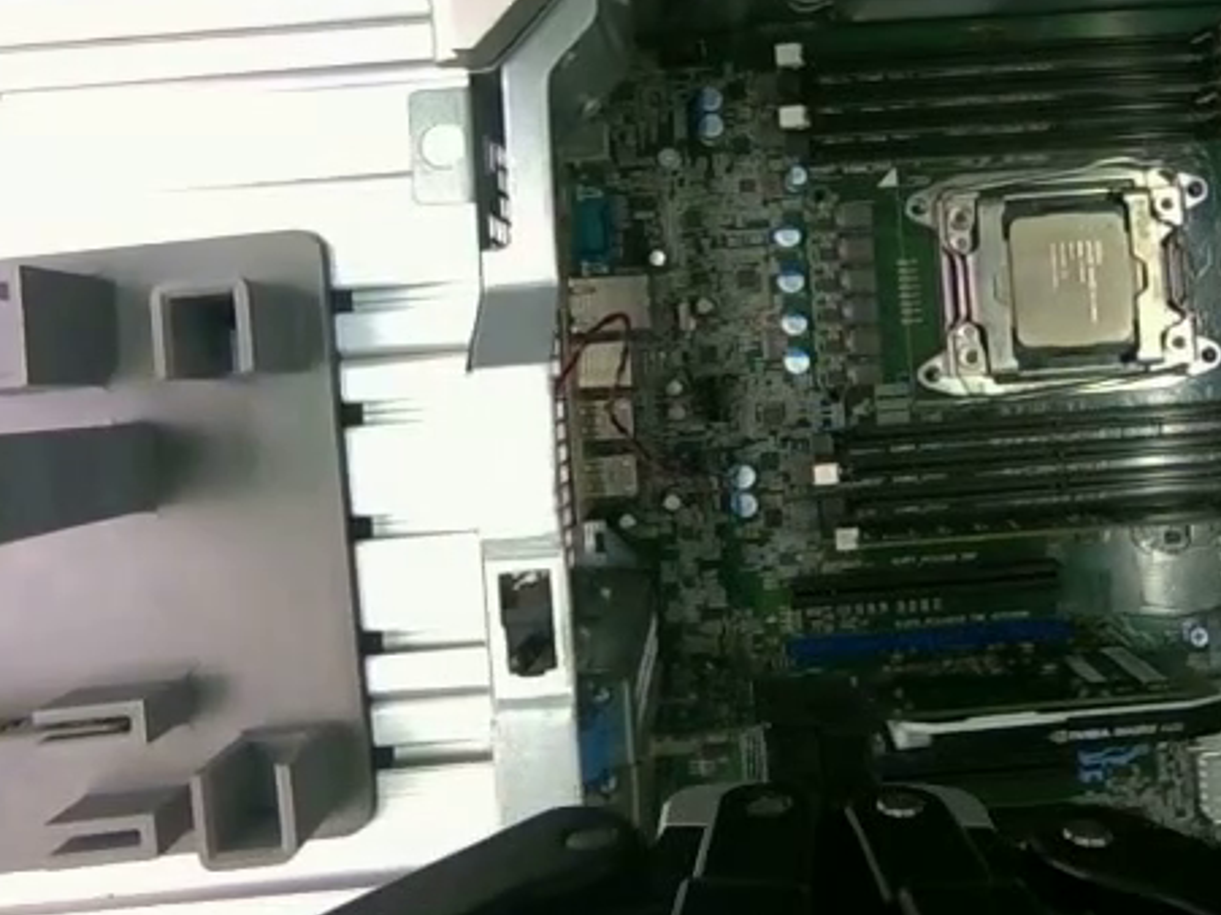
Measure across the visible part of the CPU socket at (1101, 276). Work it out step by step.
Physical size ≈ 8.2 cm
Edges: (944, 289), (1187, 270)
Size in pixels = √((1187 - 944)² + (289 - 270)²) = 244 px
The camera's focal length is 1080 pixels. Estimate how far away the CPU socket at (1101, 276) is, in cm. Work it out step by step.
Distance = focal length × physical size / size in pixels = 1080 × 8.2 / 244 = 36.3 cm
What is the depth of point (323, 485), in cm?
36.6
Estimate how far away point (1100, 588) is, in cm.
35.7
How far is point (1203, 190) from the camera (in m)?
0.362
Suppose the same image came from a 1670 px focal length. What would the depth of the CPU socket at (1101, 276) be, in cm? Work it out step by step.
Distance = focal length × physical size / size in pixels = 1670 × 8.2 / 244 = 56.1 cm
